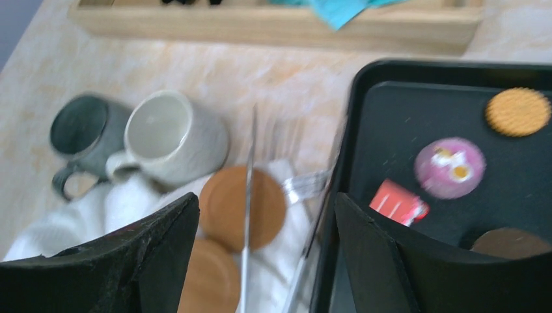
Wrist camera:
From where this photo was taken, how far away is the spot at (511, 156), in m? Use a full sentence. In this image, the depth of the spot at (511, 156) is roughly 0.27 metres.
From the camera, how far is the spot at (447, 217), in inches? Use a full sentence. The range from the camera to the spot at (447, 217) is 10 inches.
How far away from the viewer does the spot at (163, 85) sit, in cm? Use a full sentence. The spot at (163, 85) is at a depth of 41 centimetres.
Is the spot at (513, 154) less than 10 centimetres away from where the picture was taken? No
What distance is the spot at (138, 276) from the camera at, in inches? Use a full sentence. The distance between the lens and the spot at (138, 276) is 3 inches.
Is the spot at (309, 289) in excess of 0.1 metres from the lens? Yes
